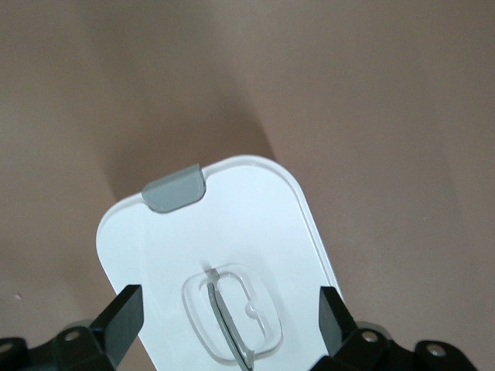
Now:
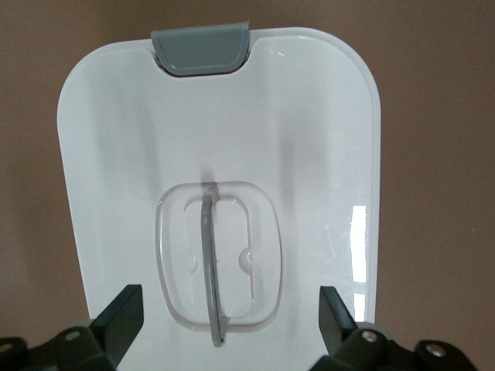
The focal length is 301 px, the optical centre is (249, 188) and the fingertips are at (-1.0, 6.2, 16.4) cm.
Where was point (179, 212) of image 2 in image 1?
[197, 293]
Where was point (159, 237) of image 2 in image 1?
[189, 311]
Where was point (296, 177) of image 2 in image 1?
[263, 250]
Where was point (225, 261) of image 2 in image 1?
[237, 315]
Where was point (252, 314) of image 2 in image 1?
[268, 343]
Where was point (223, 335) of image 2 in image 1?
[252, 363]
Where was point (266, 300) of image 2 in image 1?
[273, 331]
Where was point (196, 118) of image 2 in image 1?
[187, 234]
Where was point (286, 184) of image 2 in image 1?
[258, 256]
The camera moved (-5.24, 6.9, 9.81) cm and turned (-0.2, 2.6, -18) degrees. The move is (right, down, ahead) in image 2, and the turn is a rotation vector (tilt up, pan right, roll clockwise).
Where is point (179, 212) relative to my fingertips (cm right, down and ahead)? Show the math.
Match in image 1: (197, 293)
Lens distortion: small
Corrected for the turn = (197, 293) rotated by (0.2, -2.6, 18) degrees = (153, 269)
Disparity in y = 269 - 212 = 57 px
Pixels from centre = 269 - 188 = 81 px
Depth = (focal length * move down - pixels from centre * move ahead) / disparity = (301 * 6.9 - 81 * 9.81) / 57 = (2076.9 - 794.61) / 57 = 1282.29 / 57 = 22.5 cm
Right of the camera = (x - centre x) * depth / focal length = (179 - 249) * 22.5 / 301 = -5.2 cm
Down from the camera = (y - centre y) * depth / focal length = (212 - 188) * 22.5 / 301 = 1.8 cm
Offset = (right, down, depth) - fingertips = (-5.2, 1.8, 22.5) - (-1.0, 6.2, 16.4) = (-4.2, -4.4, 6.1) cm
Would the fingertips close on that exact spot? no
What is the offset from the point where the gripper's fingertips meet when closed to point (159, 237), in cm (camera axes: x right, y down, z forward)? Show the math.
Match in image 1: (189, 311)
Lens distortion: small
Corrected for the turn = (189, 311) rotated by (0.2, -2.6, 18) degrees = (139, 284)
Disparity in y = 284 - 237 = 47 px
Pixels from centre = 284 - 188 = 96 px
Depth = (focal length * move down - pixels from centre * move ahead) / disparity = (301 * 6.9 - 96 * 9.81) / 47 = (2076.9 - 941.76) / 47 = 1135.14 / 47 = 24.2 cm
Right of the camera = (x - centre x) * depth / focal length = (159 - 249) * 24.2 / 301 = -7.2 cm
Down from the camera = (y - centre y) * depth / focal length = (237 - 188) * 24.2 / 301 = 3.9 cm
Offset = (right, down, depth) - fingertips = (-7.2, 3.9, 24.2) - (-1.0, 6.2, 16.4) = (-6.2, -2.3, 7.8) cm
Would the fingertips close on that exact spot? no
